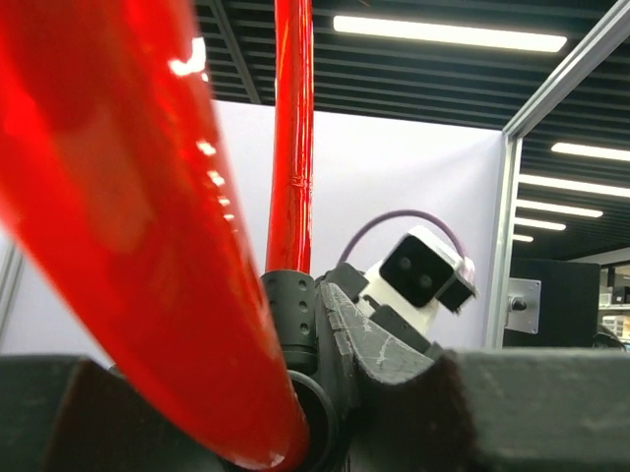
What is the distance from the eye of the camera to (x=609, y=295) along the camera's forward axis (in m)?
4.687

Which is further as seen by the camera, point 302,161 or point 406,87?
point 406,87

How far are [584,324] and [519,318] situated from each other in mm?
117

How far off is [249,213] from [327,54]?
6.859 feet

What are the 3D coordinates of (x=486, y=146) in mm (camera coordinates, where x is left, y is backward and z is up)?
(-353, -898, 186)

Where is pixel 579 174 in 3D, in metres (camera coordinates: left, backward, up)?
(-2.181, -3.628, 0.510)

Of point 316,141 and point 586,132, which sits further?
point 586,132

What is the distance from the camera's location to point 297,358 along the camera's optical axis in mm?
94

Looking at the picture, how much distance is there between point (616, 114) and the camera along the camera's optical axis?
112.37 inches

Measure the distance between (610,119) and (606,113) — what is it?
8.3 centimetres

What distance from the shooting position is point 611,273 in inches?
186.46

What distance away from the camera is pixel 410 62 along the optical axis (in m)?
2.617

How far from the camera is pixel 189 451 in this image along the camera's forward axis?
62 mm

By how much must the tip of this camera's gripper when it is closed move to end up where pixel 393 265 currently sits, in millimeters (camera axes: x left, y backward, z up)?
(-65, -144, -1)

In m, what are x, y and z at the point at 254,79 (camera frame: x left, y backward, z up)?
(0.428, -2.965, 1.102)

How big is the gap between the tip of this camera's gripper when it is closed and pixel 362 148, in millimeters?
797

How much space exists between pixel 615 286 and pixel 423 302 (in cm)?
539.6

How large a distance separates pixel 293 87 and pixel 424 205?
0.780 meters

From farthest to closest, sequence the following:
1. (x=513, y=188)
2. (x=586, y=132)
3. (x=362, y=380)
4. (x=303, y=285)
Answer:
(x=586, y=132) → (x=513, y=188) → (x=303, y=285) → (x=362, y=380)

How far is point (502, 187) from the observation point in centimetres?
86.5

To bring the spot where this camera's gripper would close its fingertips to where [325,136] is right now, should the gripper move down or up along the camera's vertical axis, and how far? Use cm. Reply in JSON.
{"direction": "up", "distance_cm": 23.4}

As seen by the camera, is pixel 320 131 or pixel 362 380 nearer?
pixel 362 380

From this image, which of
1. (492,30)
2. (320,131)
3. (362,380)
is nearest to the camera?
(362,380)

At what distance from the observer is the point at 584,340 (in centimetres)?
86.6

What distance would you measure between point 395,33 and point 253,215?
1.884m

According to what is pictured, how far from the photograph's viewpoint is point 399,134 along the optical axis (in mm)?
913

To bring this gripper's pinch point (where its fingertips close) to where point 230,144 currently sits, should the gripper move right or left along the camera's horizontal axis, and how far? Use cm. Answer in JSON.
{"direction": "left", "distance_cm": 17.5}
